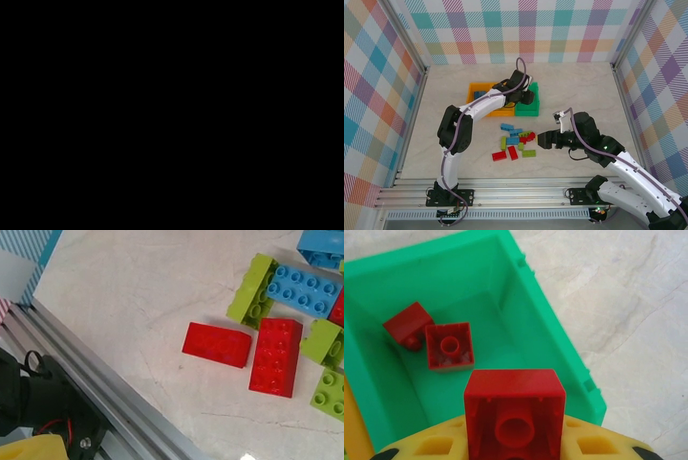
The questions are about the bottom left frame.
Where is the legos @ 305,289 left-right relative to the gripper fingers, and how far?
Taken left-right from the claw, the legos @ 305,289 is located 8.1 cm to the right.
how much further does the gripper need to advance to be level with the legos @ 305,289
The approach-axis offset between the TCP and the legos @ 305,289 is 22.0 cm.
